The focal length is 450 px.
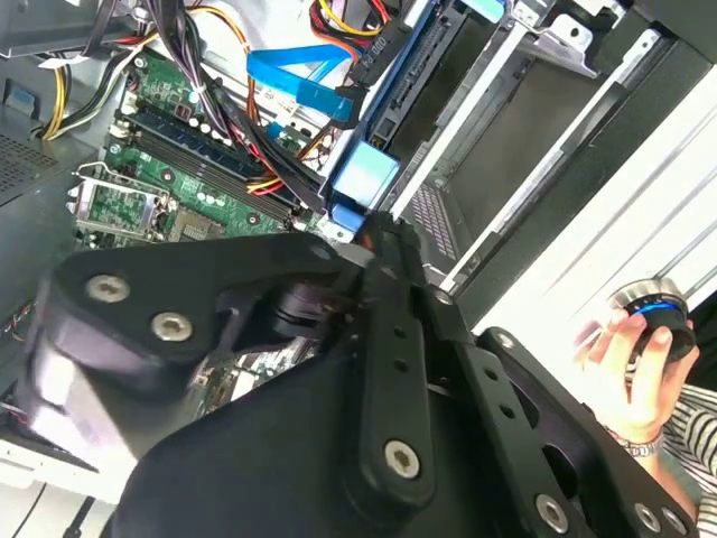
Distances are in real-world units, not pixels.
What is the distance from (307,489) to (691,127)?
0.415 meters

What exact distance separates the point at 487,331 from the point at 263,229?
29.0 centimetres

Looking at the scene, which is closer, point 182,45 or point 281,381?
point 281,381

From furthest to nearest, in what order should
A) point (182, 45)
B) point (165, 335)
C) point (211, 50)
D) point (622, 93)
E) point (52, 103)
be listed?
point (52, 103), point (211, 50), point (182, 45), point (622, 93), point (165, 335)

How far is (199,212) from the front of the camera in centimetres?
37.5

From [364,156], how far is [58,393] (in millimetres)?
159

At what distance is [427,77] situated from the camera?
0.187 m

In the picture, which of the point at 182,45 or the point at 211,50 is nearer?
the point at 182,45

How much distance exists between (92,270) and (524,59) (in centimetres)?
32.8

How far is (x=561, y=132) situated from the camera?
0.624 feet

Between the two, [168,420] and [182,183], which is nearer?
[168,420]

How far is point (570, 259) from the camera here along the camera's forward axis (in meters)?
0.408

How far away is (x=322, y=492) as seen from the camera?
0.061m

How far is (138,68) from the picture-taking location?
0.317 m

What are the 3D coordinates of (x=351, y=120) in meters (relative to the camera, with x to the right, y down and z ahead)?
(-0.002, -0.051, 0.155)

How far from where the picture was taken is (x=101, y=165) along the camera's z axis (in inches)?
13.51

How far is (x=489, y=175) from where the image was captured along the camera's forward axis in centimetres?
28.8

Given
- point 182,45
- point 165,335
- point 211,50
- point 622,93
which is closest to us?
point 165,335

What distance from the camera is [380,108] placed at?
0.653ft

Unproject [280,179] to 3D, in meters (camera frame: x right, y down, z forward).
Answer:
(-0.050, -0.057, 0.292)

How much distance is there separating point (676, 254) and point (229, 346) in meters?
0.441

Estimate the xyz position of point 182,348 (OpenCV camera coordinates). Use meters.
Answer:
(-0.026, 0.012, 0.067)

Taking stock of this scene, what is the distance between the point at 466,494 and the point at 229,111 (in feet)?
0.867
